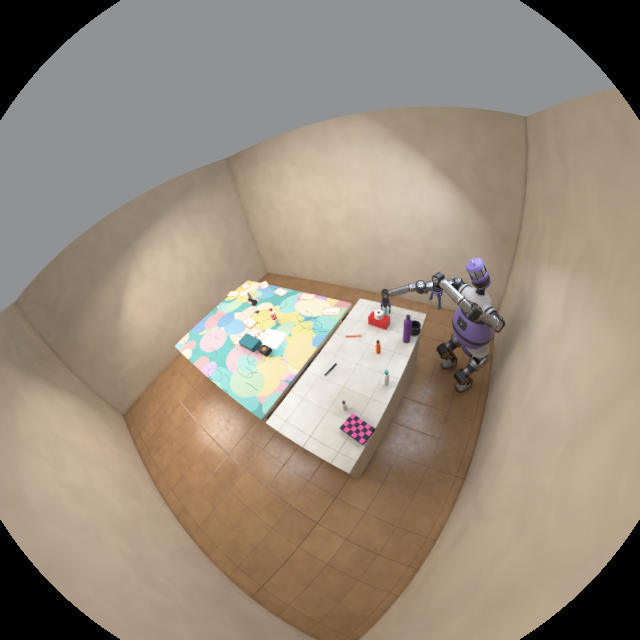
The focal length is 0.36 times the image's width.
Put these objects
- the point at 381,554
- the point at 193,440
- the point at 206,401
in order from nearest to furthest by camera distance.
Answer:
the point at 381,554, the point at 193,440, the point at 206,401

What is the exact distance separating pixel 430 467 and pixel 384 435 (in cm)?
55.6

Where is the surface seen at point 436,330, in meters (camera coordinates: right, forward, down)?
(1.514, 2.687, 0.136)

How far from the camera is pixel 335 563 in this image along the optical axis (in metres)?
1.09

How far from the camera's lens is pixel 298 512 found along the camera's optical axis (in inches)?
59.28

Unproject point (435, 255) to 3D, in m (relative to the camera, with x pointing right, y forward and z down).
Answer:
(1.449, 2.521, -0.809)

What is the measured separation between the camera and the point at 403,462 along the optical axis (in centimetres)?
167.2

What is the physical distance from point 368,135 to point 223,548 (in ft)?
14.90

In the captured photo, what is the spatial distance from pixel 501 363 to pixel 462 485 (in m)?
1.22

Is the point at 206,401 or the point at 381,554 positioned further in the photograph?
the point at 206,401

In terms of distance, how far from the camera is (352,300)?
349.7 cm

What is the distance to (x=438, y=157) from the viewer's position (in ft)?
5.58

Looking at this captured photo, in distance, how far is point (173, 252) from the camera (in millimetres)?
2990

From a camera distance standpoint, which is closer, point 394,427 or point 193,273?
point 394,427

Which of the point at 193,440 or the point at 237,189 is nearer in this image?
the point at 193,440

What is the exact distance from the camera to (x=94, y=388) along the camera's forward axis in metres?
2.16

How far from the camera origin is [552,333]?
31.29 inches

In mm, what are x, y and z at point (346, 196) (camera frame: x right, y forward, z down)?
(346, 2658, -1615)

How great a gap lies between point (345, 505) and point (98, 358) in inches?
147.96

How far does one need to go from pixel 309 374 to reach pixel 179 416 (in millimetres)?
2170

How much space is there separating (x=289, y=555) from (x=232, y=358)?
1961mm

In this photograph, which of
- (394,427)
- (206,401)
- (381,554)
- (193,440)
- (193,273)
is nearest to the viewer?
(381,554)

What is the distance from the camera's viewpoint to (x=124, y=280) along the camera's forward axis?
95.14 inches
